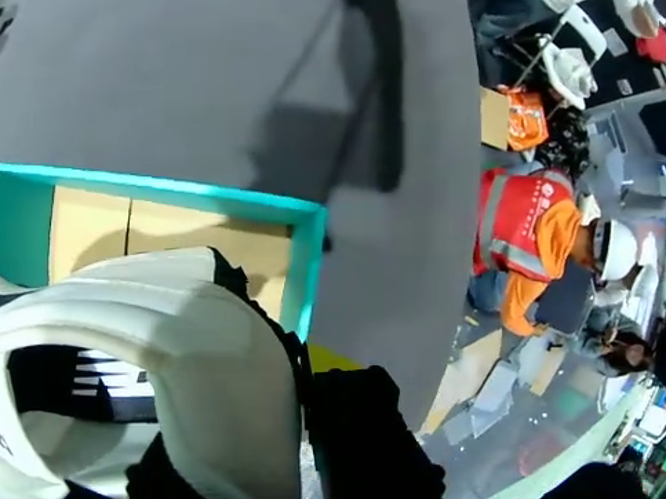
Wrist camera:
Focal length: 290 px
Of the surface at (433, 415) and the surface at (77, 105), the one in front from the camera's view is the surface at (77, 105).
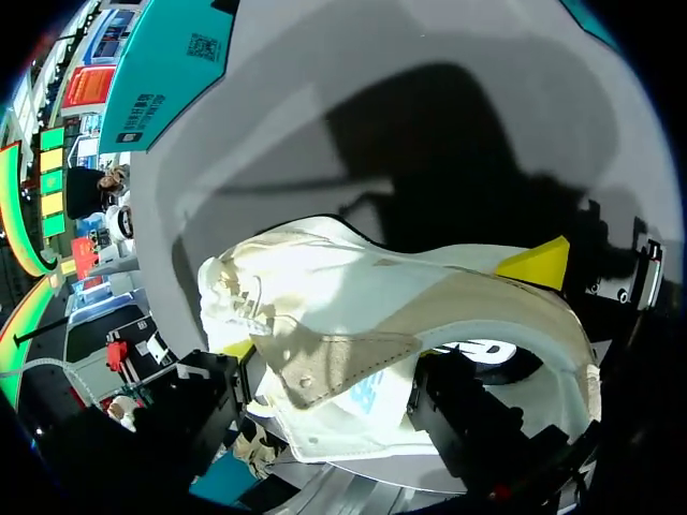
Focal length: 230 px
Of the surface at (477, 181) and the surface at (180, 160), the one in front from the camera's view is the surface at (477, 181).
